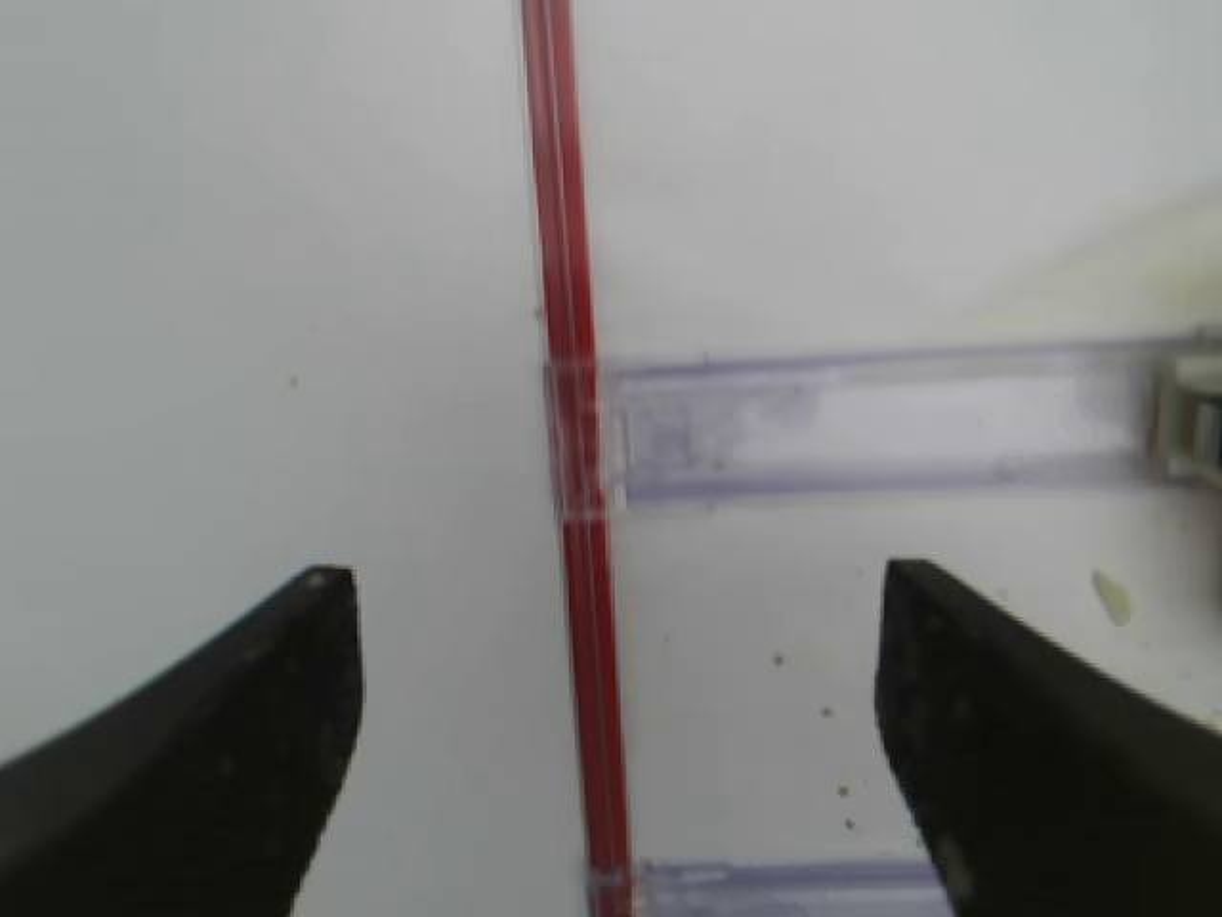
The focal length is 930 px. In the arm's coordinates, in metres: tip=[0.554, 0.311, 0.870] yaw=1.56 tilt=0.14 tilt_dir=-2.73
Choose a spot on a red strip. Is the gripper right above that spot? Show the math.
Red strip: pixel (592, 549)
Where the gripper would land: (638, 432)
Gap right in the image ≈ -0.011 m
Gap up in the image ≈ -0.029 m
Image right, in the arm's axes = (cos(yaw), sin(yaw)) = (cos(1.56), sin(1.56)) = (0.011, 1.000)
Image up, in the arm's axes = (-sin(yaw), cos(yaw)) = (-1.000, 0.011)
Move = gap right * image right + gap up * image up = -0.011 * (0.011, 1.000) + (-0.029) * (-1.000, 0.011) = (0.029, -0.011) m
Target = tip + move = (0.554, 0.311) + (0.029, -0.011) = (0.583, 0.300) m
Distance to move = sqrt(0.029^2 + (-0.011)^2) = 0.031 m
Lined up (within 0.02 m)? 0.031 >= 0.02, so no
